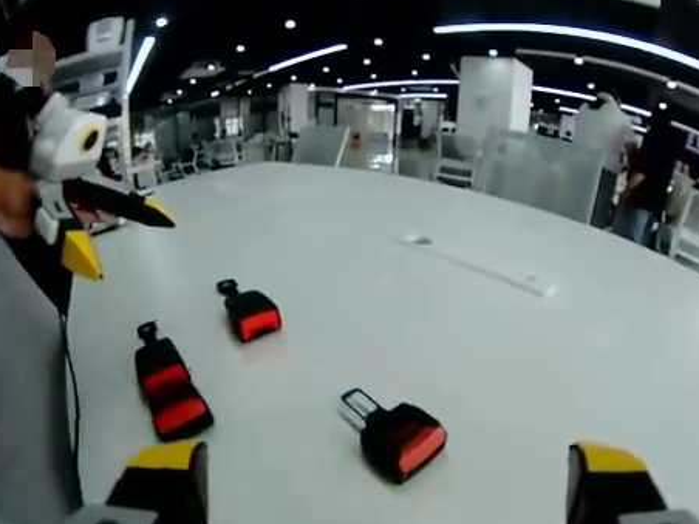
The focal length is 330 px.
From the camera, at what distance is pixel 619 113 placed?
1.62 meters

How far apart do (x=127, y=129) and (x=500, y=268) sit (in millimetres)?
2342

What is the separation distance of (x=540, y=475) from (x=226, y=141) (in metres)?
6.51

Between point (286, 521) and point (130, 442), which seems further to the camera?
point (130, 442)

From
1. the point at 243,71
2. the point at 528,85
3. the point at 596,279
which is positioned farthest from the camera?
the point at 243,71

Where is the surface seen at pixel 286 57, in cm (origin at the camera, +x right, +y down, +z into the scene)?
(-132.1, -417.0, 562.3)

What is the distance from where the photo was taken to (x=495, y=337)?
0.33 m

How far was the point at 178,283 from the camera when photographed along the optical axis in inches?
18.26

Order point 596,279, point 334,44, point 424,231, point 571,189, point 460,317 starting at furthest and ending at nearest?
1. point 334,44
2. point 571,189
3. point 424,231
4. point 596,279
5. point 460,317

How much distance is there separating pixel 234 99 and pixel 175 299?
7.26m

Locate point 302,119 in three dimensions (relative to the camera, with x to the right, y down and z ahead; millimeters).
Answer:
(-1006, -2978, 6327)

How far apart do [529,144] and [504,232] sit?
552 millimetres

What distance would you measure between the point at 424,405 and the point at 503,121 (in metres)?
5.45

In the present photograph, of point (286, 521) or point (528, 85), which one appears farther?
point (528, 85)

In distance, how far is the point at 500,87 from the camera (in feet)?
14.32

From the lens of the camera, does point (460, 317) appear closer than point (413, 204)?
Yes

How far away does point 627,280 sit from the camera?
1.581 feet

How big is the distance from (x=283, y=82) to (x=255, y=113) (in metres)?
0.95

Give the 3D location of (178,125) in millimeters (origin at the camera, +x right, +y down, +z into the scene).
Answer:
(-3579, -2944, 5776)

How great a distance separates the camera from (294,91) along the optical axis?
238.94 inches

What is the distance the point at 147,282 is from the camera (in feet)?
1.55

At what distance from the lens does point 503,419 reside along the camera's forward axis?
0.747 feet

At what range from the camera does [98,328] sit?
0.35 meters
